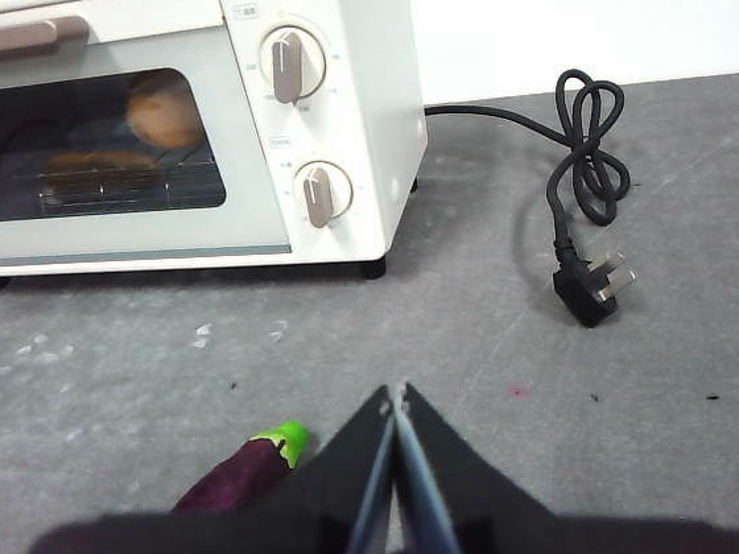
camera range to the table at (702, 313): 323mm.
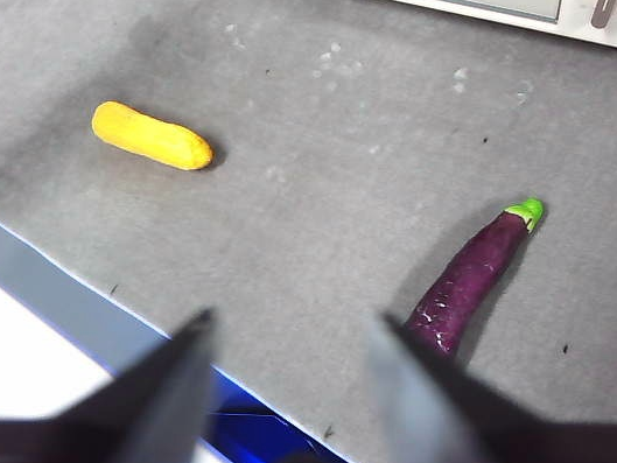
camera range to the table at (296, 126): 469mm.
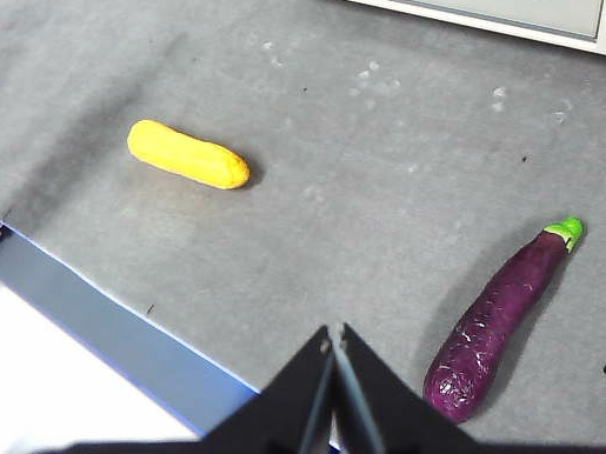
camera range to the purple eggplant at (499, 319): 328mm.
